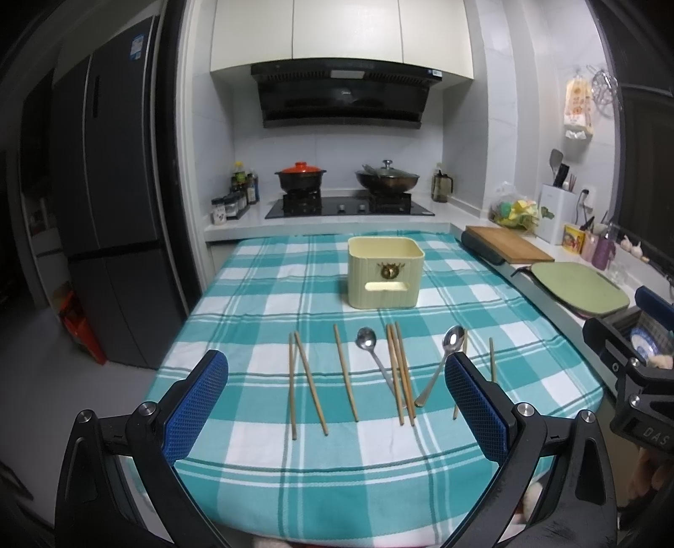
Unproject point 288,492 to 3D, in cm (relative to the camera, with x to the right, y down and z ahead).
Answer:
(-5.4, 24.8, 22.4)

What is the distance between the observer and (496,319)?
1.677ft

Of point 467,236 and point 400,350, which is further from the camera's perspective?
point 467,236

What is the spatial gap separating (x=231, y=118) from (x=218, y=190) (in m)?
0.490

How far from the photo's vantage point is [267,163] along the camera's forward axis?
1366 mm

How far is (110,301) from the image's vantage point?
0.996 m

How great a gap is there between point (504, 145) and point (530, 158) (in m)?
0.143

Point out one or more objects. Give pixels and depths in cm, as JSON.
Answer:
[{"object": "cream box", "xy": [384, 274], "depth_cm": 52.8}, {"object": "checked cloth", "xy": [261, 460], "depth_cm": 26.3}]

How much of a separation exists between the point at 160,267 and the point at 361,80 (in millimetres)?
1283

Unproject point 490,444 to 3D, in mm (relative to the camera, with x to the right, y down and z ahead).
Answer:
(52, 55, 62)

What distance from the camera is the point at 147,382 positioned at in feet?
3.758

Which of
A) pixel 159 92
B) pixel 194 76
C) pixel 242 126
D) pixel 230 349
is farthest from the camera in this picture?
pixel 242 126

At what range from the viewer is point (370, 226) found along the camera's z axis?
0.996 m

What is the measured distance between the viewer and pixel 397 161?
141.1 centimetres

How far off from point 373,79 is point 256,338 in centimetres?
126.9

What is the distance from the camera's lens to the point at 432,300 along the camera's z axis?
1.943 feet

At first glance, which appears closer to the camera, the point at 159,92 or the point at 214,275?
the point at 159,92

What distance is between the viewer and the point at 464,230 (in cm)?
90.7
